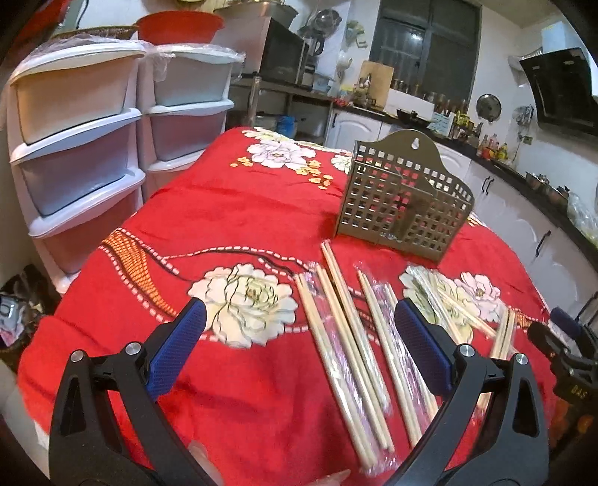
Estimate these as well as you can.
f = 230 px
Question: I'd like to know the distance between pixel (120, 187) and pixel (156, 152). [cm]
Answer: roughly 16.6 cm

Question: I'd like to know the distance between pixel (264, 52) and pixel (261, 273). [cm]
Answer: roughly 84.9 cm

Question: I'd like to know the distance between pixel (355, 341) and pixel (255, 209). [cm]
Answer: roughly 21.9 cm

Question: which is deeper pixel (294, 179) or pixel (255, 209)
Answer: pixel (294, 179)

Question: Between pixel (120, 187) and pixel (156, 152), how much farther out is the latter? [cm]
Answer: roughly 11.1 cm

Question: Distance of pixel (264, 52) from the lens? [cm]
Answer: roughly 64.9 cm

Question: So which is further, pixel (261, 273) or pixel (355, 341)?
Answer: pixel (261, 273)

